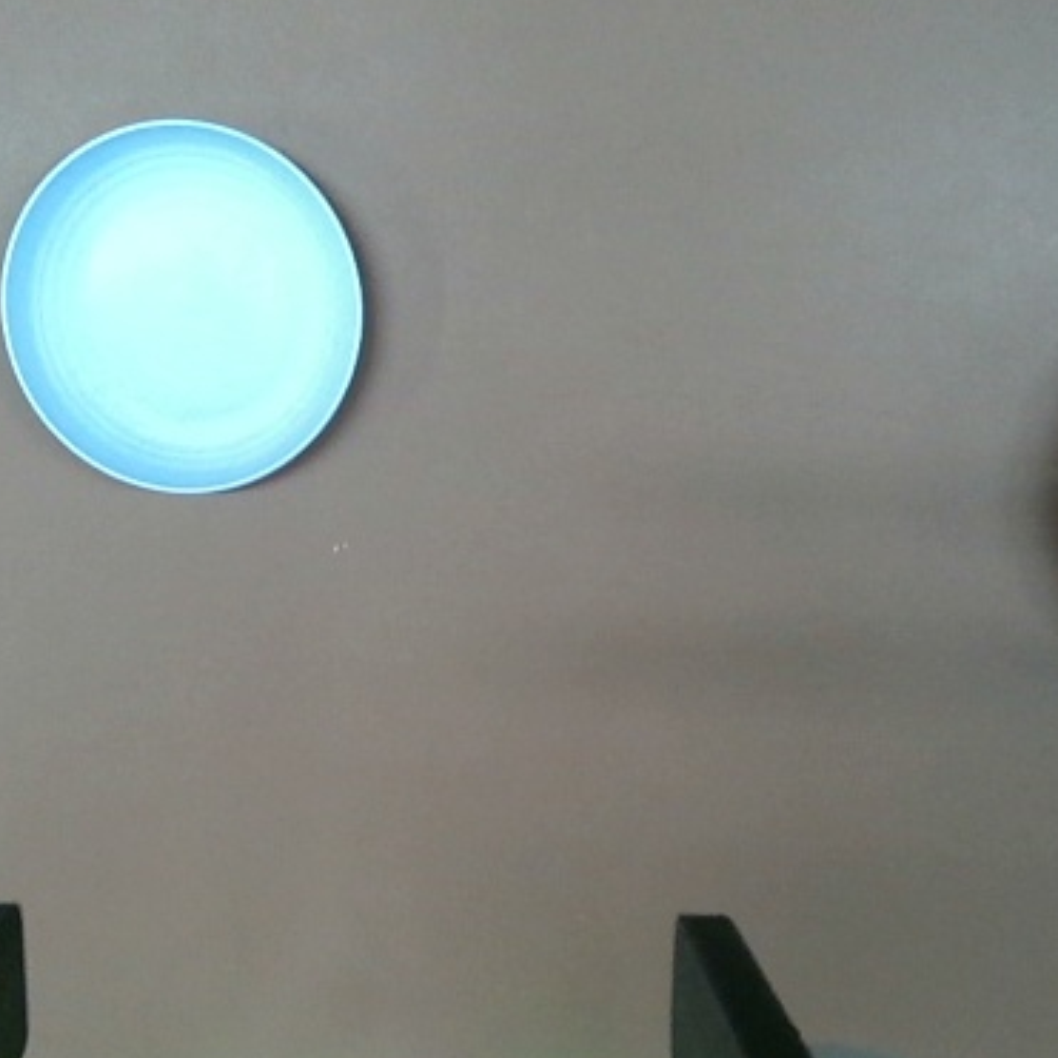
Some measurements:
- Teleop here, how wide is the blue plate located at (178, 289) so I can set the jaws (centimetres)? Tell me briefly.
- Probably around 19.7 cm.
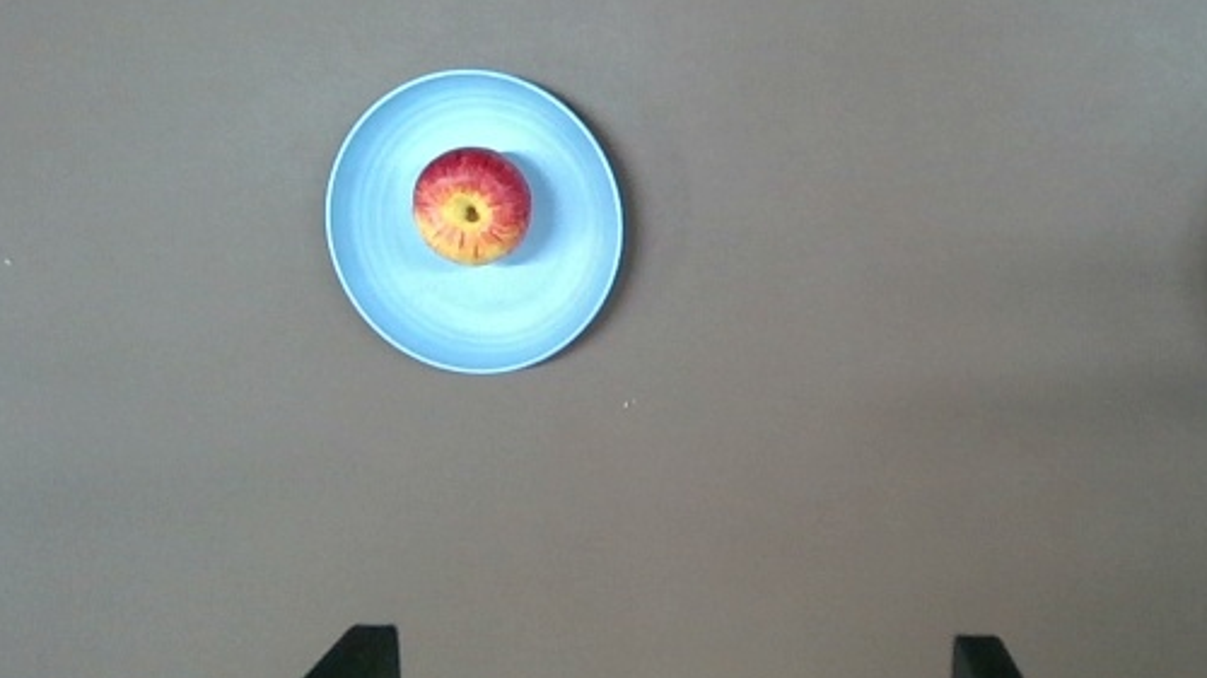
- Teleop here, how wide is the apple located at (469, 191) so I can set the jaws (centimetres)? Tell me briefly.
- Probably around 6.9 cm.
